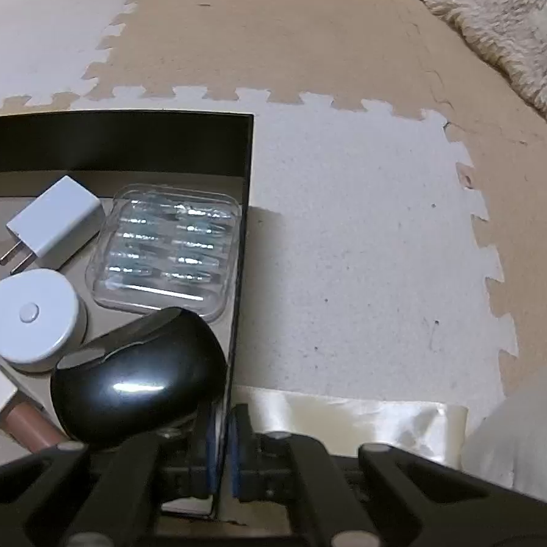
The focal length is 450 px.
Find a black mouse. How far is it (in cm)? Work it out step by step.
Location: (143, 375)
Endpoints: (56, 413), (219, 343)
Apparent size = √((219 - 56)² + (413 - 343)²) = 177 px
True size ≈ 7.7 cm
Distance from the camera = focal length · true size / apparent size = 450 · 7.7 / 177 = 19.6 cm
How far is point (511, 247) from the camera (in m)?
0.253
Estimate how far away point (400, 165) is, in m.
0.281
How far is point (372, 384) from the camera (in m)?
0.215
